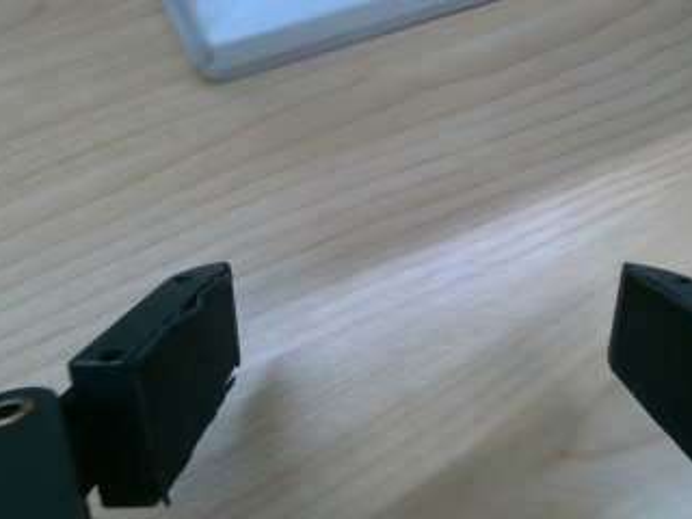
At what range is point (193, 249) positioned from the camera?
13.3 centimetres

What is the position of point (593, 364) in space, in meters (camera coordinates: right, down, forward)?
(0.061, 0.026, 0.110)

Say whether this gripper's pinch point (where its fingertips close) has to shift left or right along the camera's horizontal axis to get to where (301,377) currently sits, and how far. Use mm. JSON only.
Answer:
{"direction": "left", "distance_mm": 28}

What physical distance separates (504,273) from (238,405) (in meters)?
0.075

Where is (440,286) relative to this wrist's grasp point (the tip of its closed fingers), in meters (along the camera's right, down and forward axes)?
(0.007, 0.000, 0.010)

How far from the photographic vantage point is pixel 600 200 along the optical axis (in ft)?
0.438

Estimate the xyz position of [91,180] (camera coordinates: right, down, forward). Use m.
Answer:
(-0.076, -0.024, 0.146)

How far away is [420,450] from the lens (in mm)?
103

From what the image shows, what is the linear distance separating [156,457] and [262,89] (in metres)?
0.128

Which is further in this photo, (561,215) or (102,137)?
(102,137)

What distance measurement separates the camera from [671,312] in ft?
0.235

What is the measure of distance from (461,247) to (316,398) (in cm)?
5.6

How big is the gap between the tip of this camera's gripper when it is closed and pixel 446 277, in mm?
15

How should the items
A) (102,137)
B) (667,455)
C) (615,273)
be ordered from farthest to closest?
(102,137)
(615,273)
(667,455)

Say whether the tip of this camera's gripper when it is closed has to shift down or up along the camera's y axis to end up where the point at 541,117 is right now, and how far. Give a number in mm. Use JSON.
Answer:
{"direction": "up", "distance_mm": 54}

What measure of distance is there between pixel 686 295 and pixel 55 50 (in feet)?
0.681

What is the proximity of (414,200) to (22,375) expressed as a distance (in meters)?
0.109

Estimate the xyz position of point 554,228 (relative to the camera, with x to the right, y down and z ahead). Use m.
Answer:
(0.060, -0.009, 0.130)

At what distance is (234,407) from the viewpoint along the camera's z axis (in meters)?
0.111

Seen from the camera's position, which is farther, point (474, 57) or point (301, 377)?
point (474, 57)

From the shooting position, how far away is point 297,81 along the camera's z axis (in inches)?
6.45

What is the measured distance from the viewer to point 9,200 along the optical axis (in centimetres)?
14.4

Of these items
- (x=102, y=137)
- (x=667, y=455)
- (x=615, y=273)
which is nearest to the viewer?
(x=667, y=455)

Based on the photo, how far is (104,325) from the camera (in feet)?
0.402

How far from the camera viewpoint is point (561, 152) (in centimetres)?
14.3

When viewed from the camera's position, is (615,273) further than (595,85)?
No
